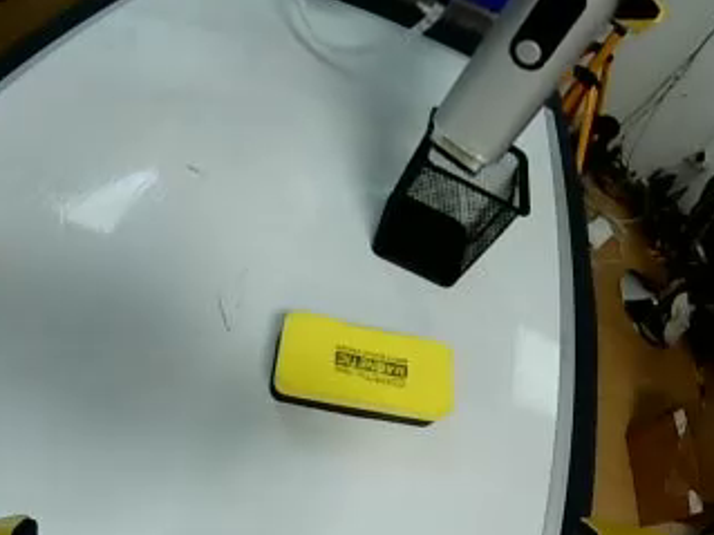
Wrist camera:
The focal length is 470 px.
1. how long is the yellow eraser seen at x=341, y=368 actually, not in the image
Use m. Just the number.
0.108
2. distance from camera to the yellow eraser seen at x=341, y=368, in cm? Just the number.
27.3
